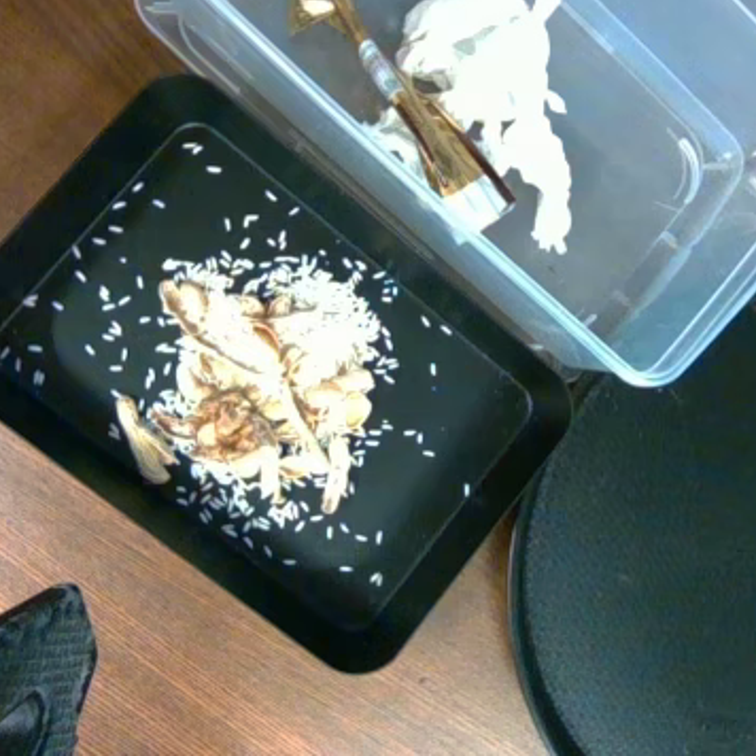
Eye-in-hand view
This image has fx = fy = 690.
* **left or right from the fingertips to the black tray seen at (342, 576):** left
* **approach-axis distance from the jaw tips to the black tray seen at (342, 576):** 21.9 centimeters
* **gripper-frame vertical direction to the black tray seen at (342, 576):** down
